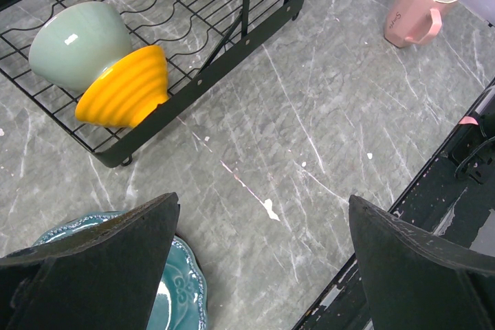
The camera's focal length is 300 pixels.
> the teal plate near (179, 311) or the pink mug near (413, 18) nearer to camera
teal plate
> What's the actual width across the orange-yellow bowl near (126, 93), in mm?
61
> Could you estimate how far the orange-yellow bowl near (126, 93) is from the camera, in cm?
31.5
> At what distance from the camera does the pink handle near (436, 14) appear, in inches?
17.2
